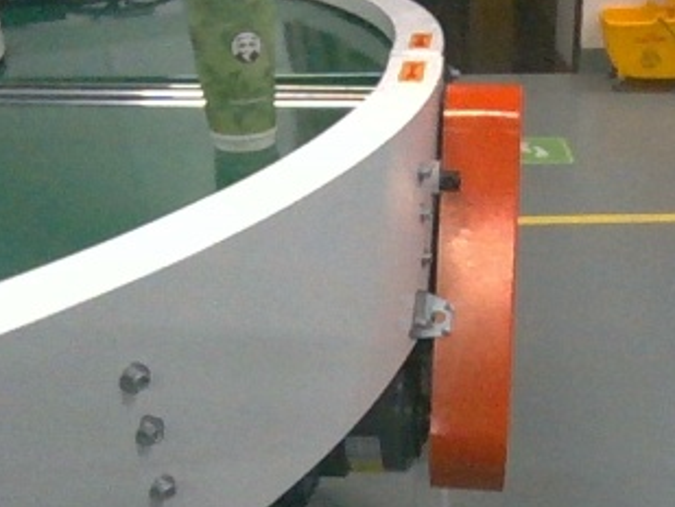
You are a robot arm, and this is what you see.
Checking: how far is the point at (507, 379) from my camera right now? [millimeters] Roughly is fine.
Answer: About 904 mm.
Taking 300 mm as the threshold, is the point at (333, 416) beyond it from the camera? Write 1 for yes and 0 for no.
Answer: 1
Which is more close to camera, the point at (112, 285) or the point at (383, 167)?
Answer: The point at (112, 285).
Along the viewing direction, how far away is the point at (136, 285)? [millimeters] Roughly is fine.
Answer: About 553 mm.
